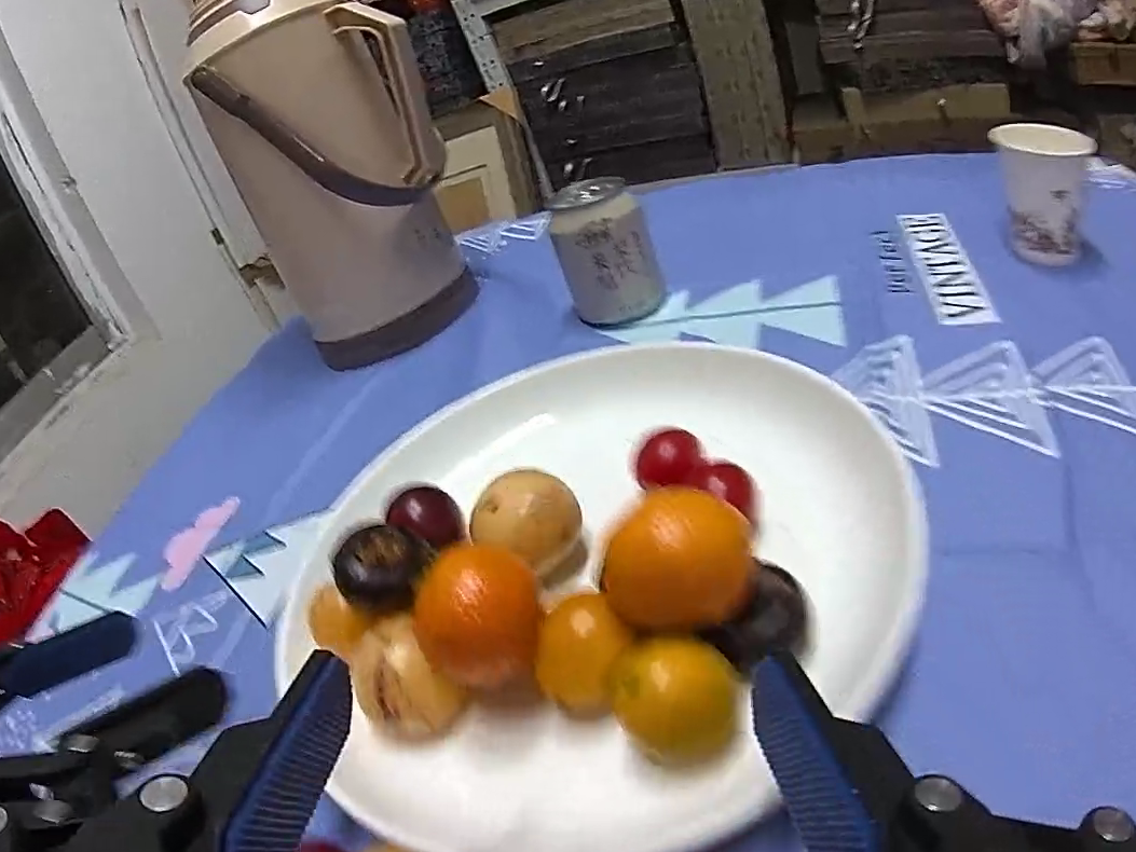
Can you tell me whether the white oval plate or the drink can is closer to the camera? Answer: The nearer to the camera, of the white oval plate and the drink can, is the white oval plate.
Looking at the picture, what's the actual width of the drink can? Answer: In reality, the drink can is 6.2 cm wide.
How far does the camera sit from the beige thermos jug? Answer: The beige thermos jug lies at roughly 41.2 cm from the camera.
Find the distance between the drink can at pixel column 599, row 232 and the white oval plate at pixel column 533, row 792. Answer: The distance of the drink can at pixel column 599, row 232 from the white oval plate at pixel column 533, row 792 is about 32.9 cm.
